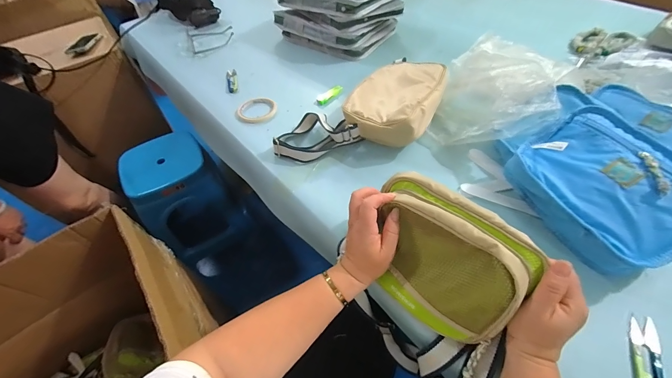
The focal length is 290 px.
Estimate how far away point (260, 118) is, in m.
0.701
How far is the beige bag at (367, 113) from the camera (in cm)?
60.8
